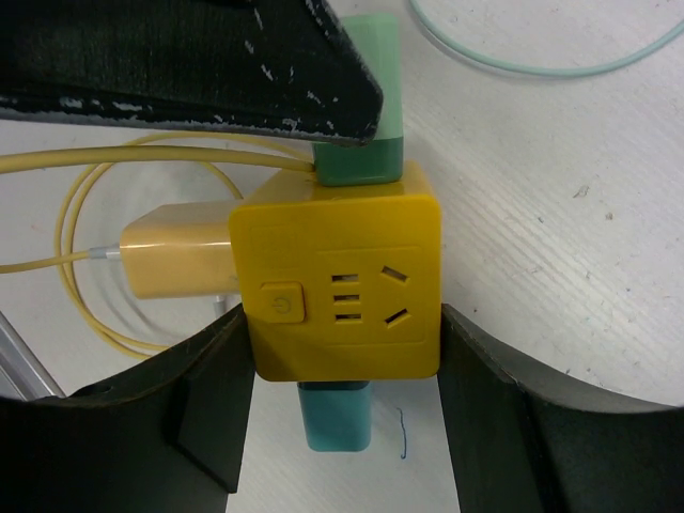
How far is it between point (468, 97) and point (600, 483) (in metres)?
0.170

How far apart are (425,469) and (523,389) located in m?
0.138

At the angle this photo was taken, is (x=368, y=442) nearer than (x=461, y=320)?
No

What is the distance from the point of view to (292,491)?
0.208m

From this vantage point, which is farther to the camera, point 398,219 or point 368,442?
point 368,442

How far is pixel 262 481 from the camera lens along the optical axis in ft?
0.695

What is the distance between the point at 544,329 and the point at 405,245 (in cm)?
10.3

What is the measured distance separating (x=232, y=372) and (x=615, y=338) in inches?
6.11

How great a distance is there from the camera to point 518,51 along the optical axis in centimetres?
18.4

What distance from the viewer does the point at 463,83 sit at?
18.9cm

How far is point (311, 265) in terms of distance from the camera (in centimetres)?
11.6

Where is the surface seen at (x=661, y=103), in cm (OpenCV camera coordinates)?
(12.7, -6.6, 17.0)

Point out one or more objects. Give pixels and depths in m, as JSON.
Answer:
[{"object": "teal plug", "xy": [337, 417], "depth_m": 0.147}, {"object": "yellow plug", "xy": [176, 257], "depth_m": 0.133}, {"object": "yellow cube socket", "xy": [342, 283], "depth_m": 0.118}]

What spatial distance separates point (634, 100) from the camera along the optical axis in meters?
0.173

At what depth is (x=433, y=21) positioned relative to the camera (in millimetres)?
192

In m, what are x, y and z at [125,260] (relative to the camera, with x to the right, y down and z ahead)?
(-0.072, -0.001, 0.134)

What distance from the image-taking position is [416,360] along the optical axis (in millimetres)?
127

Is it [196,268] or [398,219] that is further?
[196,268]
